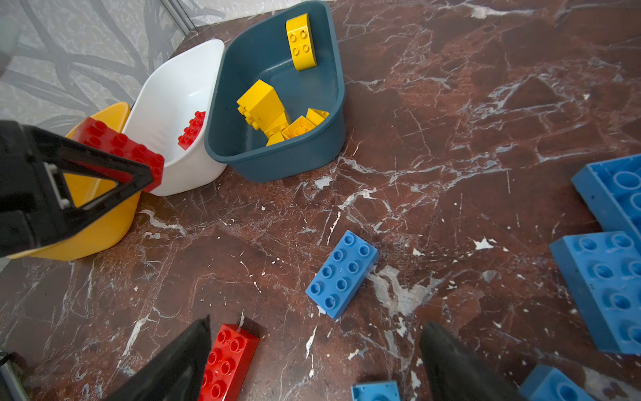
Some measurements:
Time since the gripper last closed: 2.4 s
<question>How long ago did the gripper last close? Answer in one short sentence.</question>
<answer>The gripper last closed 2.4 s ago.</answer>
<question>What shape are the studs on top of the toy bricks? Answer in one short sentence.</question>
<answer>The studs are round.</answer>
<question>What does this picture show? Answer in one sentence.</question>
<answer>Toy building bricks in red, blue and yellow are spread over a brown marbled surface and in plastic bins, with dark gripper parts at the edges of the view.</answer>
<question>Tell me how far into the scene the blue brick seen at (341, 274) sits, measured from the camera. I need it in centimetres. Leave out the unit.</question>
<answer>19.1</answer>
<question>What is the direct line distance between point (277, 70) and point (288, 375), in centimetres? Leave out the unit.</question>
<answer>39.4</answer>
<question>how far between the long red brick seen at (229, 361) and the blue brick seen at (341, 274)
I need it in centimetres. Leave out the unit.</question>
<answer>11.5</answer>
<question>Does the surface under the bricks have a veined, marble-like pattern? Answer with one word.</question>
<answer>Yes</answer>
